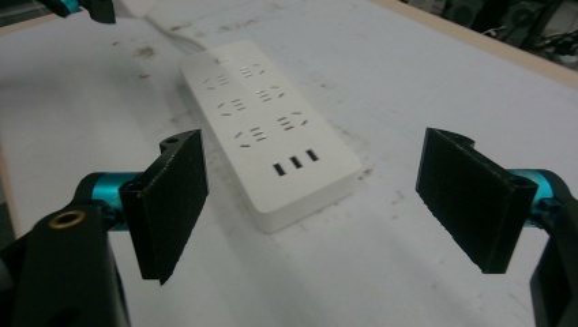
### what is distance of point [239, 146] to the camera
Point [239, 146] sits about 232 mm away.

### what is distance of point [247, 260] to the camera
Point [247, 260] sits about 204 mm away.

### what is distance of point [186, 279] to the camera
Point [186, 279] sits about 196 mm away.

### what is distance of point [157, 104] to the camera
Point [157, 104] sits about 311 mm away.

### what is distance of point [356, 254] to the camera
Point [356, 254] sits about 207 mm away.

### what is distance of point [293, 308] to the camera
Point [293, 308] sits about 185 mm away.

